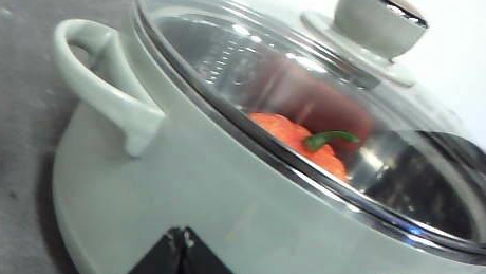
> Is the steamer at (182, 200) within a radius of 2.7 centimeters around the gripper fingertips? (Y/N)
N
